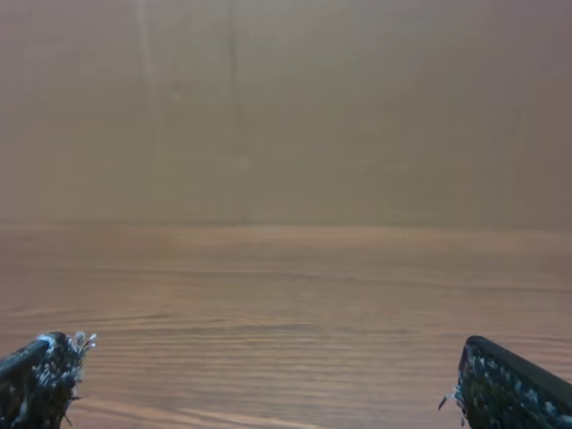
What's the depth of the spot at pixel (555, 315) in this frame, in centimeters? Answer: 41.0 centimeters
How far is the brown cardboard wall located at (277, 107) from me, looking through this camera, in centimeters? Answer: 59.0 centimeters
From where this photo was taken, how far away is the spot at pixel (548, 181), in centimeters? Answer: 57.3 centimeters
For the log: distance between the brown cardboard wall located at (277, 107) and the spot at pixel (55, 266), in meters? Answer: 0.407 meters
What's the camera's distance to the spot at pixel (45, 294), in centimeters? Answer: 49.1 centimeters
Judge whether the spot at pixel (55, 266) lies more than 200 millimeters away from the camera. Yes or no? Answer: Yes
